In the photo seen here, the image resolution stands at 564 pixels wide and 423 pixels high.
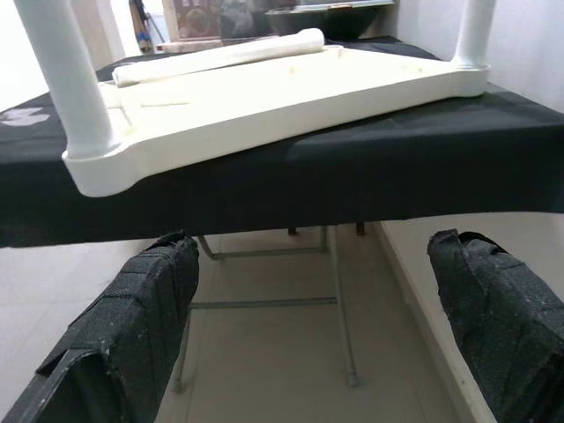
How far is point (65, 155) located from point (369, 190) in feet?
0.97

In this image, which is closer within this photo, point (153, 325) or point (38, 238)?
point (153, 325)

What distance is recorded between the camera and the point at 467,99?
47.2 centimetres

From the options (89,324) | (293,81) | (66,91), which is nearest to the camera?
(89,324)

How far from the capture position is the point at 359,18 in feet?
3.43

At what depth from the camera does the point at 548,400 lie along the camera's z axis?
0.212ft

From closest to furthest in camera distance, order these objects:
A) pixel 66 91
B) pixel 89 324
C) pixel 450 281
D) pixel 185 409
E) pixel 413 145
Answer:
pixel 89 324 → pixel 450 281 → pixel 66 91 → pixel 413 145 → pixel 185 409

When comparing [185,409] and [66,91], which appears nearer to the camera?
[66,91]

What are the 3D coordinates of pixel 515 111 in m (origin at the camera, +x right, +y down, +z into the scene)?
(0.271, -0.113, 0.415)

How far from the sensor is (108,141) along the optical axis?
297 millimetres

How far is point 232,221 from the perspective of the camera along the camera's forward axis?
0.41m

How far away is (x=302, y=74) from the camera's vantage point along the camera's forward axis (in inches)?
23.94

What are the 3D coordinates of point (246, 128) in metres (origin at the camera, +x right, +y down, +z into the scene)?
(-0.036, -0.081, 0.361)

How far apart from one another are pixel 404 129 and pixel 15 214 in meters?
0.48

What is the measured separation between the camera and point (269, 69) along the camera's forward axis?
0.64 meters

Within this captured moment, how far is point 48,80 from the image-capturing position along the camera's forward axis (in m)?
0.27

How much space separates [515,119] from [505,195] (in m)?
0.08

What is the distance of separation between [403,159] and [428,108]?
0.355ft

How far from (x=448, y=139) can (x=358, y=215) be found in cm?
12.4

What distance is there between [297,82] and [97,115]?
1.136ft

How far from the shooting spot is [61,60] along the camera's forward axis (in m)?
0.26

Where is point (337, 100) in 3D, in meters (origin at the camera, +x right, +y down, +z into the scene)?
(0.062, -0.119, 0.397)

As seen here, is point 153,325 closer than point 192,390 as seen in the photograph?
Yes
